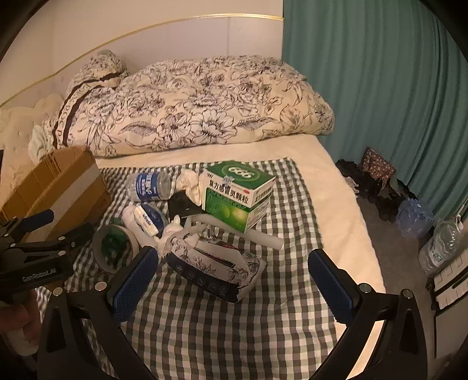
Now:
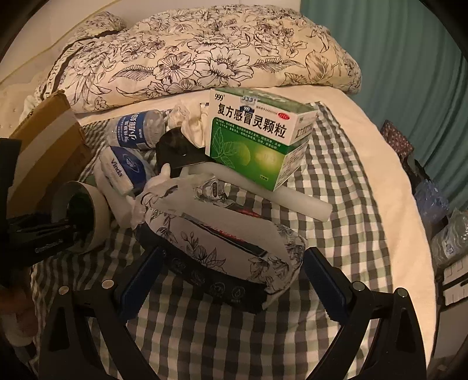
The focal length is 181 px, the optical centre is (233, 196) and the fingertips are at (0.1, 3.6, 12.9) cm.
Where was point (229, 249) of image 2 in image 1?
[217, 264]
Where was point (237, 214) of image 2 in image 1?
[221, 247]
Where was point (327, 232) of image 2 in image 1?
[281, 256]
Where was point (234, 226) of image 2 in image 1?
[219, 253]
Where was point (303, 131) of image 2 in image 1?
[262, 195]
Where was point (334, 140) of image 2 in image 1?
[294, 191]
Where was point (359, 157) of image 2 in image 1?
[312, 202]
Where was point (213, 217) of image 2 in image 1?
[208, 249]
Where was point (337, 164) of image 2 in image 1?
[293, 209]
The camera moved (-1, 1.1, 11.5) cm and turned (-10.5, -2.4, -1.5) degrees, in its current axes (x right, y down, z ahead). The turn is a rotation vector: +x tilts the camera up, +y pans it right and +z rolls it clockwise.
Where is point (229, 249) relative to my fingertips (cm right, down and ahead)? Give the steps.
Same point in image 1: (217, 264)
Lens distortion: too large to triangulate
Depth by eye ≈ 10.7 cm
Right of the camera = (x - centre x) * depth / focal length = (229 - 233) * 10.7 / 181 = -0.2 cm
Down from the camera = (y - centre y) * depth / focal length = (249 - 196) * 10.7 / 181 = 3.1 cm
From the fingertips = (right, down, depth) - fingertips = (-0.2, 3.1, 10.7) - (0.1, 3.6, 12.9) = (-0.3, -0.5, -2.2) cm
Between the fingers? yes
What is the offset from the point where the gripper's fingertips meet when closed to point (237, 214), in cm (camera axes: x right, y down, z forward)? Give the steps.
Same point in image 1: (221, 247)
Lens distortion: small
With the camera's turn undone = (221, 247) rotated by (10.5, 2.4, 1.5) degrees = (228, 212)
Disparity in x = 228 - 237 = -9 px, too small to triangulate
Depth by eye ≈ 12.2 cm
Right of the camera = (x - centre x) * depth / focal length = (237 - 233) * 12.2 / 181 = 0.3 cm
Down from the camera = (y - centre y) * depth / focal length = (214 - 196) * 12.2 / 181 = 1.2 cm
From the fingertips = (right, down, depth) - fingertips = (0.3, 1.2, 12.2) - (0.1, 3.6, 12.9) = (0.2, -2.4, -0.7) cm
Between the fingers? no
